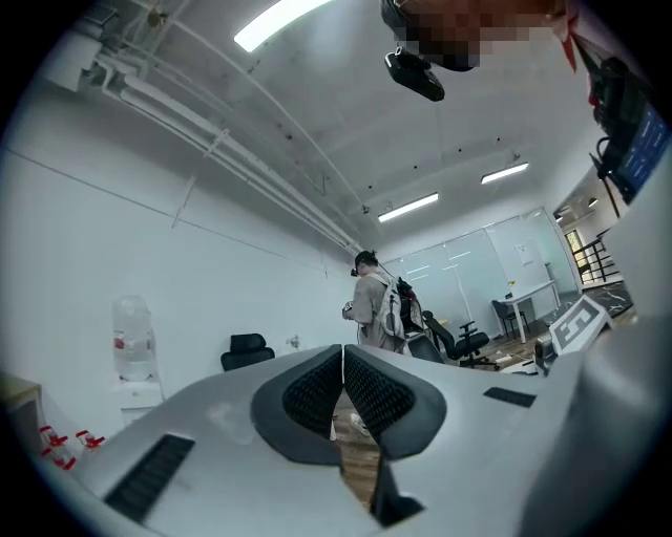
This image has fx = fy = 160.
The depth at pixel x=265, y=277 is 1.8 m.
Of the two, pixel x=266, y=303 and pixel x=359, y=290, the farther is pixel x=266, y=303.
From the viewpoint of this photo, pixel x=374, y=168 is 2.8 m away.
The distance from the camera to pixel x=298, y=143 is 2.1 m.
Of pixel x=396, y=290 and pixel x=205, y=212, the shallower in depth is pixel x=396, y=290.
The vector from pixel x=298, y=143 to pixel x=205, y=212 has a length of 1.8 m.
A straight line from pixel x=396, y=290 to pixel x=359, y=290 would be 0.3 m long.
